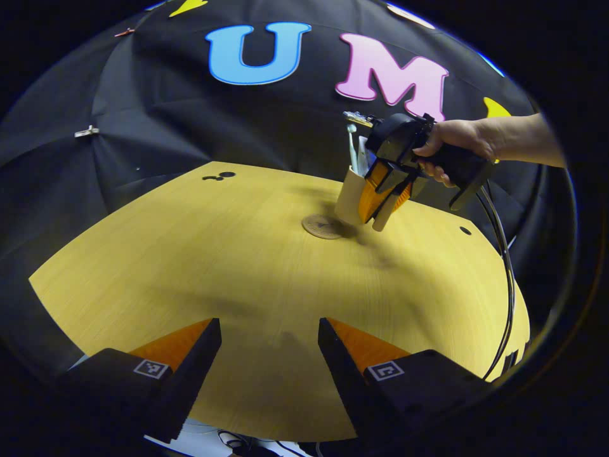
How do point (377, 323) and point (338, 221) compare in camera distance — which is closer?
point (377, 323)

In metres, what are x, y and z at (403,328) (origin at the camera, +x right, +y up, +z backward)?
(0.140, -0.149, -0.221)

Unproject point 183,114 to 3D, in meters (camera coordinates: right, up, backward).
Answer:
(-0.380, 0.441, -0.487)

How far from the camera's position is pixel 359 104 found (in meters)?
0.475

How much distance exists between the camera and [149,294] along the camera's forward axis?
0.607ft

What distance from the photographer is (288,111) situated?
517mm

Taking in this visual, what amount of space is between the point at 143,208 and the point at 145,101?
0.481 m

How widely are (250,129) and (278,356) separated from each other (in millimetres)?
670

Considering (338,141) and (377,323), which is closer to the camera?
(377,323)

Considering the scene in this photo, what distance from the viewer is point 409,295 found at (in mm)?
278

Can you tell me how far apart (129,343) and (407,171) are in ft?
1.431

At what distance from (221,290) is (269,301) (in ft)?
0.207

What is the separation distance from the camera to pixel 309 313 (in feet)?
0.740

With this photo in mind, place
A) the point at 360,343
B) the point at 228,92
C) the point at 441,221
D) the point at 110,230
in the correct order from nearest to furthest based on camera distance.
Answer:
the point at 360,343 < the point at 110,230 < the point at 228,92 < the point at 441,221

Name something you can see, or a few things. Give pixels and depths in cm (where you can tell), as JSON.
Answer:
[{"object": "black cable", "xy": [511, 292]}, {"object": "toothbrush", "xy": [353, 152]}, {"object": "round coaster", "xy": [321, 226], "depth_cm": 40.8}, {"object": "tan cup", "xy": [349, 196], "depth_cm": 33.0}, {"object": "wooden table", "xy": [172, 266], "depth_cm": 23.7}]

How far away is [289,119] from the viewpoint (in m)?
0.538

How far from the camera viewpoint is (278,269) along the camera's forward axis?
28.4cm

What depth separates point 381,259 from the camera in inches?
13.72
